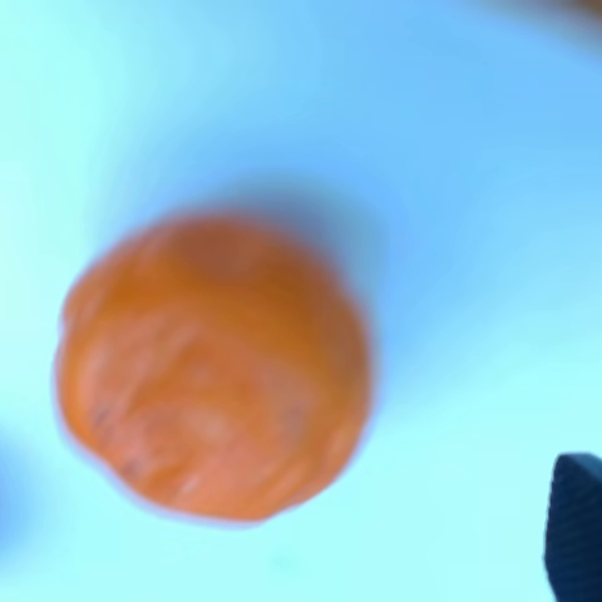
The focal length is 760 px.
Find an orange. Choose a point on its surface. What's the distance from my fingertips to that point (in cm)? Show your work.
Where the fingertips would meet: at (258, 492), depth ≈ 12.0 cm
Orange: at (215, 395), depth ≈ 17.9 cm
Ahead = object depth − fingertip depth = 17.9 − 12.0 = 5.9 cm
Right of the fingertips ≈ -0.9 cm
Down from the fingertips ≈ -0.8 cm
Straight-line distance = √(ahead² + right² + down²) = √(5.9² + (-0.9)² + (-0.8)²) = 6.0 cm
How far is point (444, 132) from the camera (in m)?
0.195
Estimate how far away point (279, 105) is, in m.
0.193
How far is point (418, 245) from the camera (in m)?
0.207
